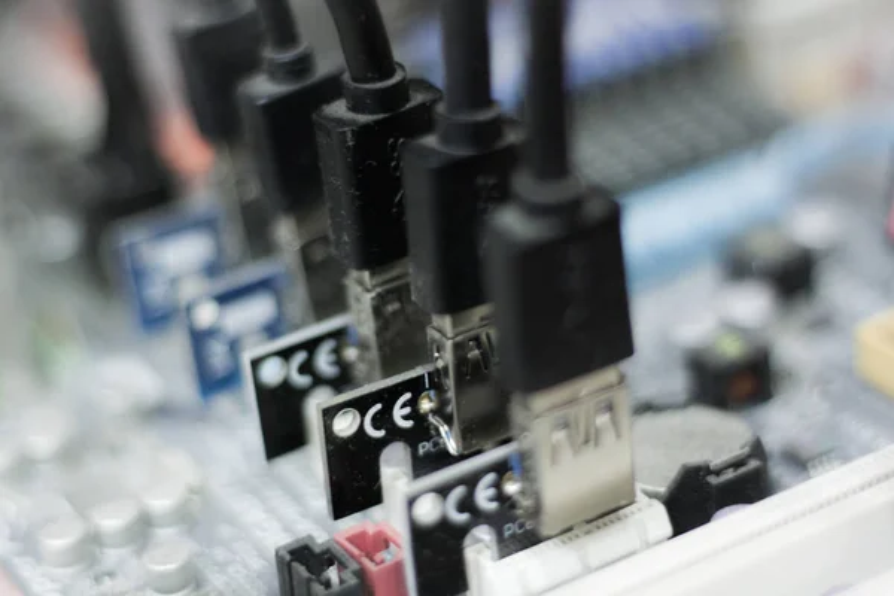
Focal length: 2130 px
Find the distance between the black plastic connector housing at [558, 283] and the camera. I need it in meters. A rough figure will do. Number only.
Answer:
0.25
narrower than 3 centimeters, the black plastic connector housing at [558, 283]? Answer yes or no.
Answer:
Yes.
